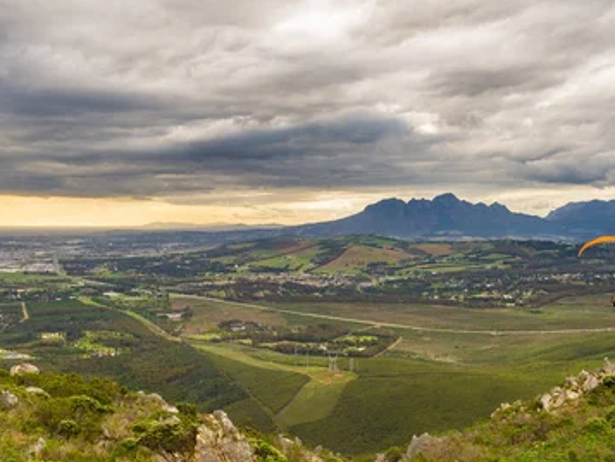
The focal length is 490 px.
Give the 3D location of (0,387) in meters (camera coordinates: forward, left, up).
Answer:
(49.62, 29.42, -15.11)

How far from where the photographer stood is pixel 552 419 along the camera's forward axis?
63734 millimetres

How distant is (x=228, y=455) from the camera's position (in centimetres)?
3656

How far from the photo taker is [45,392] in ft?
181

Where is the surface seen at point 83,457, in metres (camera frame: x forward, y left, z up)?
(34.08, 14.92, -15.28)

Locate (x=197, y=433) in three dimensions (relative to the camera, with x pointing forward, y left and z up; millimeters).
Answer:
(37408, 8109, -15223)

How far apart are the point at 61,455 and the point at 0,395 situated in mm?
16731

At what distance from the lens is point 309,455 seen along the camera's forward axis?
56973 mm

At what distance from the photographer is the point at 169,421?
39669mm

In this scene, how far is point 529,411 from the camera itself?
7127 centimetres

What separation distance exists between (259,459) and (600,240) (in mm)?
45078

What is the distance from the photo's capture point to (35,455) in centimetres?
3143

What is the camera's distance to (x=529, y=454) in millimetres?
51094

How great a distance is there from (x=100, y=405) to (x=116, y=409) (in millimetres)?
6076

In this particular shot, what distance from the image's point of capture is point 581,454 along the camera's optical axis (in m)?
46.0

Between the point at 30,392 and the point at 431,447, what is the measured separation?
48.4m
